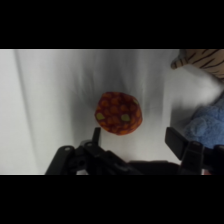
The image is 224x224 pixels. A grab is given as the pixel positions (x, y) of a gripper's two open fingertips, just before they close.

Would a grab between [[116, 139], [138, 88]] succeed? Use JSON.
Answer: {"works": true}

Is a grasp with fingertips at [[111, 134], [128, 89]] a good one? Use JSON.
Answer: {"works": true}

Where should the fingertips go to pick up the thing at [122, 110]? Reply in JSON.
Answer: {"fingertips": [[95, 128], [140, 94]]}

